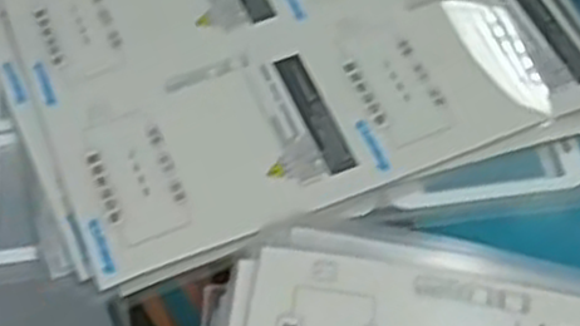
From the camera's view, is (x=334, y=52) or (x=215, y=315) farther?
(x=334, y=52)

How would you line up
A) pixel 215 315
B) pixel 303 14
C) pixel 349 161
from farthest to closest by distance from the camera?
pixel 303 14, pixel 349 161, pixel 215 315

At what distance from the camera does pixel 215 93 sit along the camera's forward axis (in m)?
0.651

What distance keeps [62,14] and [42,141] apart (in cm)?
11.0

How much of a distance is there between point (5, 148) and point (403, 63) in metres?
0.279

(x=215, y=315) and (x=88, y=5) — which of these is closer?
(x=215, y=315)

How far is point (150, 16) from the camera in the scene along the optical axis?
2.259ft

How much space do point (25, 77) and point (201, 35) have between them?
127 millimetres

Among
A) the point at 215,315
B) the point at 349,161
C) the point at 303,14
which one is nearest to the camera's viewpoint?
the point at 215,315

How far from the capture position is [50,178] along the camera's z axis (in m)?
0.626

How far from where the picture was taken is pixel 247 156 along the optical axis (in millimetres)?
623

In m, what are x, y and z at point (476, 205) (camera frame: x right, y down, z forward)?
(0.118, 0.027, 0.608)

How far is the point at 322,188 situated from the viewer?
1.999 feet

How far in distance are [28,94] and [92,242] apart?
13.1 centimetres

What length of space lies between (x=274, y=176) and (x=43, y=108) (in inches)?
6.73

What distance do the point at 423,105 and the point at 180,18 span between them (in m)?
0.187

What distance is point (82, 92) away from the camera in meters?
0.658

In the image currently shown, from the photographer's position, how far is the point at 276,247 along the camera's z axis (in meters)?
0.527

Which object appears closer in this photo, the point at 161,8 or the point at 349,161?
the point at 349,161

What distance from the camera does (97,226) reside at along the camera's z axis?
60.1 centimetres

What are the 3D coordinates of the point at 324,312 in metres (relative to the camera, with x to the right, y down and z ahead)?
(0.018, 0.079, 0.505)

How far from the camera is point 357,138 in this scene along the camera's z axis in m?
0.630

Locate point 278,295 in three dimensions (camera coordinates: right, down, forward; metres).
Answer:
(-0.007, 0.071, 0.514)
